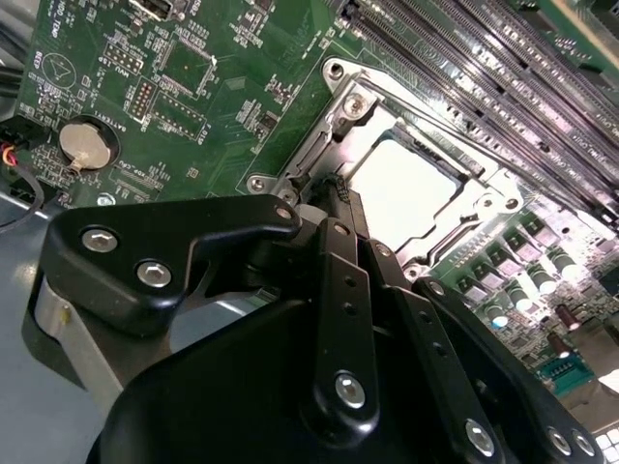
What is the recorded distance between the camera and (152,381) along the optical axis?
5.9 cm

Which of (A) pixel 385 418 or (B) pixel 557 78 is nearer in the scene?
(A) pixel 385 418

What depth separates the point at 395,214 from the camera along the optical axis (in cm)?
16.2

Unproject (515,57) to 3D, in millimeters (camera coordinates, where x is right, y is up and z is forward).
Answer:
(72, 60, 132)

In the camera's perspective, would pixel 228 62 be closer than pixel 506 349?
No

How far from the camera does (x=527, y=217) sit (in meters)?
0.171

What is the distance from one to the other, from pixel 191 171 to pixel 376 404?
0.421ft

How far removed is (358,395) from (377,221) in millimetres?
107

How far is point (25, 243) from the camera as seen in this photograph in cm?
15.8

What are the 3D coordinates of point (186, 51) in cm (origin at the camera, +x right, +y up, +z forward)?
(-4.4, 6.4, 13.8)

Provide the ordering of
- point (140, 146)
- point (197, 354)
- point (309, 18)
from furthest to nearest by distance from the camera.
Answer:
point (140, 146)
point (309, 18)
point (197, 354)

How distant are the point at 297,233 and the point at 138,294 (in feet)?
0.186

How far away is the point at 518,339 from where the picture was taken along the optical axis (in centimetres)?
21.3

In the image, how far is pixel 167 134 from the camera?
15.5 cm

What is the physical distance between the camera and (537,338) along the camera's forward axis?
21.3cm

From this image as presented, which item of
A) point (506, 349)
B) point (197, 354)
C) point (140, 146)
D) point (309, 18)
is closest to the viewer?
point (197, 354)

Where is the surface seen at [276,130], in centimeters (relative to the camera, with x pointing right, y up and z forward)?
(-1.3, 3.9, 15.3)

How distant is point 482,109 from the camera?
14.2 cm

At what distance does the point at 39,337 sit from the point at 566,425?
117mm

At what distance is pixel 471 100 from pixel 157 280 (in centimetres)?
12.5

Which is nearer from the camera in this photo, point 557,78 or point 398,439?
point 398,439

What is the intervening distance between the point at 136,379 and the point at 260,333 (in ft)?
0.082

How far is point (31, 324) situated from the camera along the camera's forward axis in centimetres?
8.1
